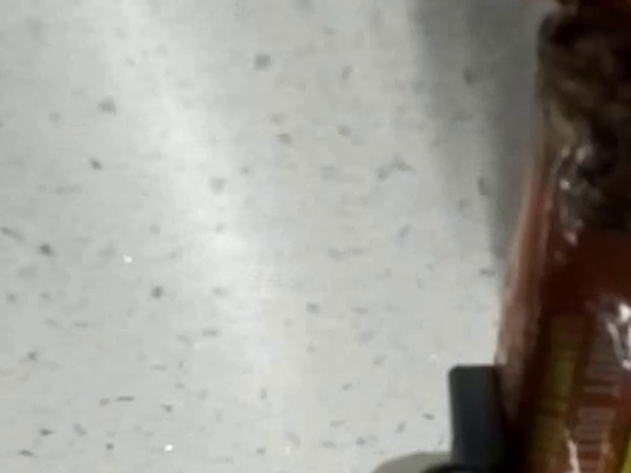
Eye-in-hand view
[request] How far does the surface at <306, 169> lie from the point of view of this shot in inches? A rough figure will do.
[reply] 7
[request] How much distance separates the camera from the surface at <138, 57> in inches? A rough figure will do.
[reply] 6
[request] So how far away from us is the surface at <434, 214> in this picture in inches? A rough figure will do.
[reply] 7
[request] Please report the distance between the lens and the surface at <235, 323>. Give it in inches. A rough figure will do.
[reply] 8
